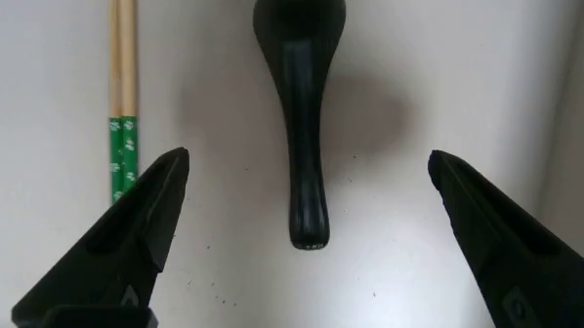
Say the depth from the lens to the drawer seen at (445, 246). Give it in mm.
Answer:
183
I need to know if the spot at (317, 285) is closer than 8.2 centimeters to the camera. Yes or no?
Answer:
No
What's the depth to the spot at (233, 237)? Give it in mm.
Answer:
188
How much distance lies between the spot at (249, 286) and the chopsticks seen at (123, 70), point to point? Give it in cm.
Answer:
14.3
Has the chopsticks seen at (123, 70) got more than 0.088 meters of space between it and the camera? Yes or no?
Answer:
Yes
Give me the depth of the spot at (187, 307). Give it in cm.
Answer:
19.8
